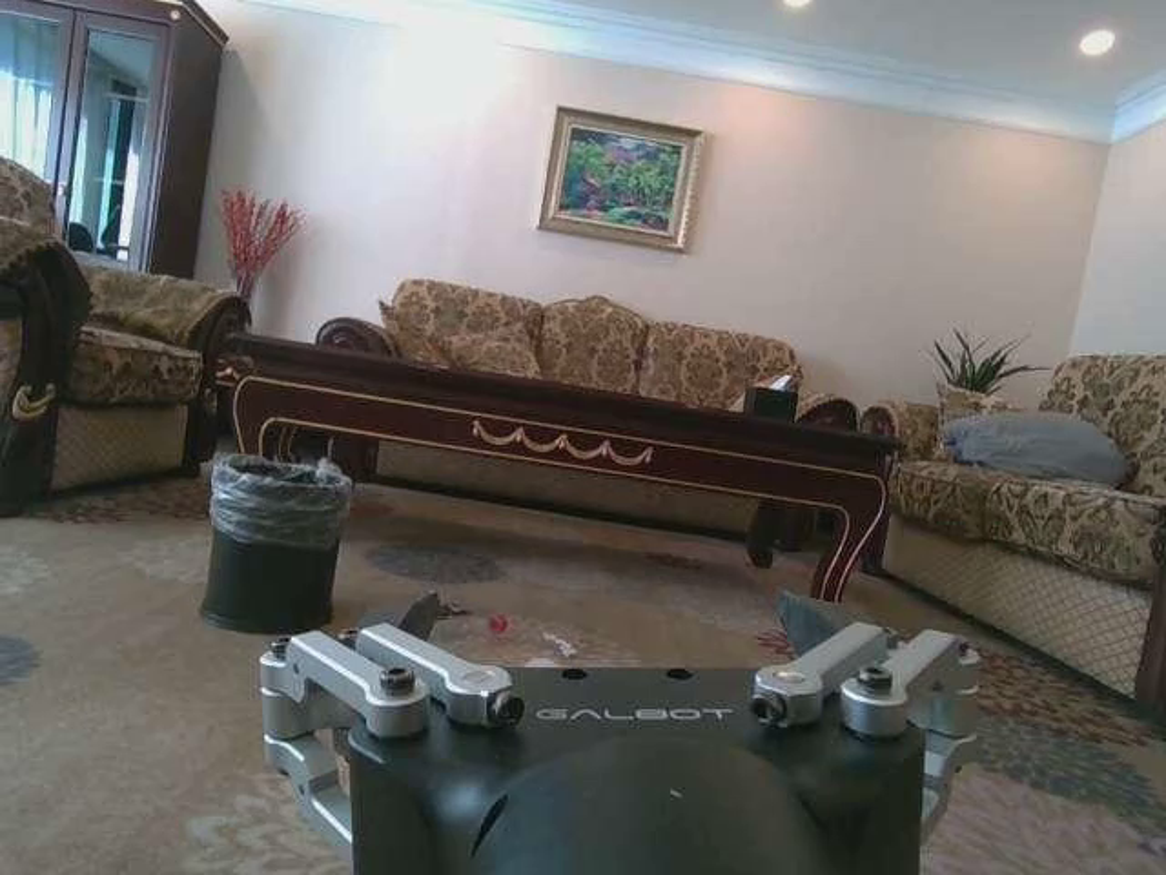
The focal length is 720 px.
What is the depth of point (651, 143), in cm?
378.1
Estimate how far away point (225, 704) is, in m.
0.947
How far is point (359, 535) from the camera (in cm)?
203.6
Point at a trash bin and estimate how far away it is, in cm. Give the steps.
Location: (277, 514)
Endpoints: (214, 540), (337, 550)
Span in the image = √((337 − 214)² + (550 − 540)²) = 123 px
True span ≈ 20.1 cm
Distance from the camera = focal length × true span / span in the image = 720 × 20.1 / 123 = 117.7 cm
